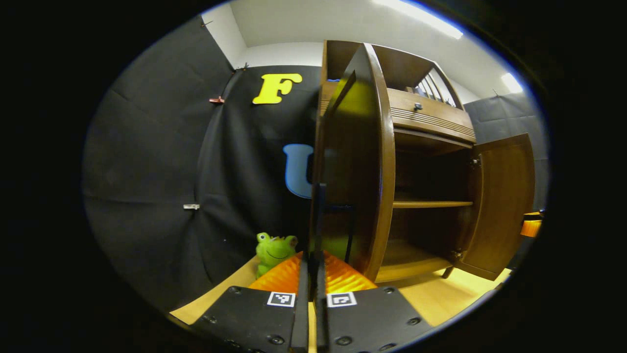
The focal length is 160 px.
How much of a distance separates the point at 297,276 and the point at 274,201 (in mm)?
737

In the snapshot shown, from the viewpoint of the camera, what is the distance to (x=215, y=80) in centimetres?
68.7

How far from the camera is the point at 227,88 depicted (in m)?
0.814

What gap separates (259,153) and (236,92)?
0.559 metres

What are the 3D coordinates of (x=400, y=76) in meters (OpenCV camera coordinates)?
(0.519, -0.670, 0.614)

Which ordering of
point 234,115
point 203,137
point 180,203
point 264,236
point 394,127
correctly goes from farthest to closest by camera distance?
point 234,115
point 203,137
point 180,203
point 264,236
point 394,127

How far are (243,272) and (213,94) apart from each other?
3.592ft

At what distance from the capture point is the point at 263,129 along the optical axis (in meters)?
0.824

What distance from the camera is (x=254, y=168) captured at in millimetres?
796

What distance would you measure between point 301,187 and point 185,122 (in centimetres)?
73.7

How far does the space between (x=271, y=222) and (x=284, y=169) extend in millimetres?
330

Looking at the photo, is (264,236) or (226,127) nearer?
(264,236)

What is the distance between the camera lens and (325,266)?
0.324ft

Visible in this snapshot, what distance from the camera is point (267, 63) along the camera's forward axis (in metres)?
0.921

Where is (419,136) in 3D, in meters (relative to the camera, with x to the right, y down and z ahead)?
(0.311, -0.138, 0.359)

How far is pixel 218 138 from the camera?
776mm

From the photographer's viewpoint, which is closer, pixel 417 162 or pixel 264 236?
pixel 264 236

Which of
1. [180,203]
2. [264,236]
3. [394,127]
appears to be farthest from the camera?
[180,203]

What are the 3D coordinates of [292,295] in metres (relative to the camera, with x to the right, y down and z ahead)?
(-0.010, 0.071, 0.061)

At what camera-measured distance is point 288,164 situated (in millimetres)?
810

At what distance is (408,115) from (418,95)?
0.125 meters

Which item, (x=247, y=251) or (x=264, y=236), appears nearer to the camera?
(x=264, y=236)

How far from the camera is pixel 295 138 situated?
830 mm
